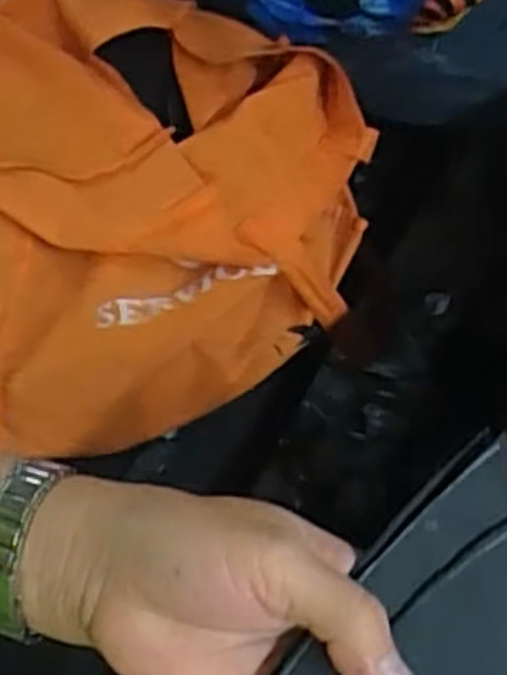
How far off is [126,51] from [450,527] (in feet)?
1.548

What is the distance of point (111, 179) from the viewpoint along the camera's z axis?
24.33 inches

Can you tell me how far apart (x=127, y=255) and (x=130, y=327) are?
50 mm

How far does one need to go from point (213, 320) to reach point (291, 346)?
0.062 metres

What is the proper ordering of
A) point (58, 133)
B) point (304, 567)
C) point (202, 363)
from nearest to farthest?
point (304, 567) < point (202, 363) < point (58, 133)

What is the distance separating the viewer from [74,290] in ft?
1.920

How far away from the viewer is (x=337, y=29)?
0.652m

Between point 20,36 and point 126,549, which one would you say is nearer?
point 126,549

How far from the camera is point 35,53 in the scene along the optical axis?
0.664m

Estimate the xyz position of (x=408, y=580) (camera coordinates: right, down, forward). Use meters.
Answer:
(0.048, 0.075, 0.279)

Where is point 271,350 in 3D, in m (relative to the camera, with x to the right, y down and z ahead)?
(0.011, 0.009, 0.595)

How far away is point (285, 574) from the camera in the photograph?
26.1 centimetres

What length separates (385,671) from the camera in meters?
0.258

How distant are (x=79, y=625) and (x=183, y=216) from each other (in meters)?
0.336

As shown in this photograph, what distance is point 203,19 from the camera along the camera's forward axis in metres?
0.669

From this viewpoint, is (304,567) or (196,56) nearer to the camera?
(304,567)

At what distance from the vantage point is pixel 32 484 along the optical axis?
12.00 inches

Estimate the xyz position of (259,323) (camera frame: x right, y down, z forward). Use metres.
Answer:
(0.004, -0.008, 0.584)

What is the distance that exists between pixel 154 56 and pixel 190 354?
0.745 feet

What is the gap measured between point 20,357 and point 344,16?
12.41 inches

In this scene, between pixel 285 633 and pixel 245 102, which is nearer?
pixel 285 633

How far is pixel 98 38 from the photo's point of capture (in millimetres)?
663

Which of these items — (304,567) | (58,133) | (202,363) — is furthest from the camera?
(58,133)
